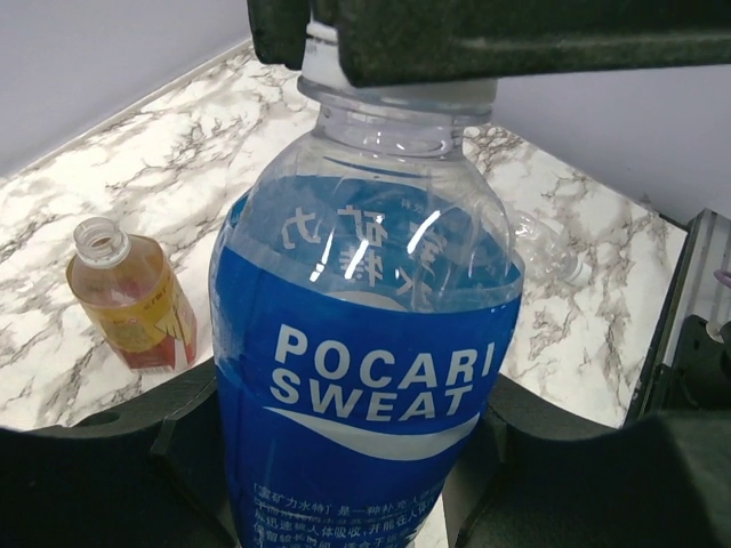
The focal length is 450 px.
Pixel (232, 381) lies at roughly 0.074 meters from the camera.
The distance of pixel (65, 120) from pixel (67, 364) is about 0.319 meters.
The camera sees pixel (65, 120) at a depth of 0.544 meters.
